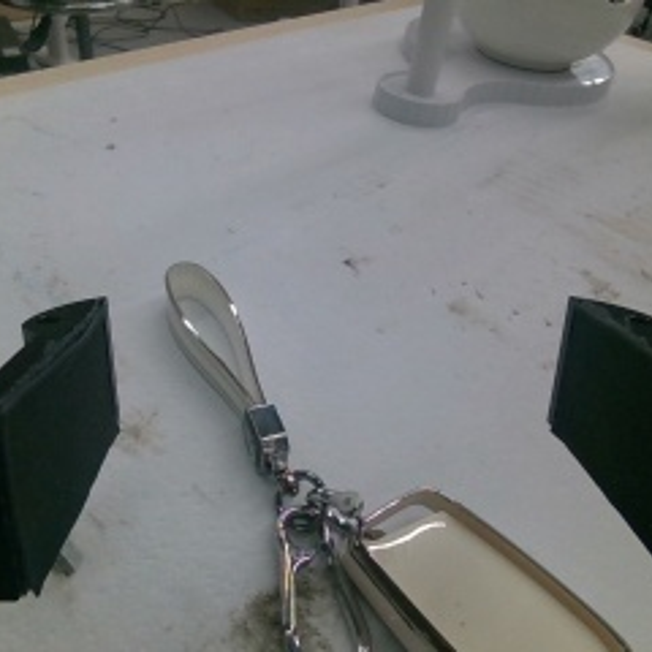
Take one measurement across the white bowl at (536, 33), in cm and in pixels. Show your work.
Real span: about 10.4 cm
Edges: (468, 35), (620, 35)
Apparent span = 620 - 468 = 152 px
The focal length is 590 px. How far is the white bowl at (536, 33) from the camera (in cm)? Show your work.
Depth = focal length * real span / apparent span = 590 * 10.4 / 152 = 40.4 cm
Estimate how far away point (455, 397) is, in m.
0.214
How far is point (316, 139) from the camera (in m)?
0.355
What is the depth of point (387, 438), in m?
0.198
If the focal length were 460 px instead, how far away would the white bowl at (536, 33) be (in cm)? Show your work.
Depth = focal length * real span / apparent span = 460 * 10.4 / 152 = 31.5 cm
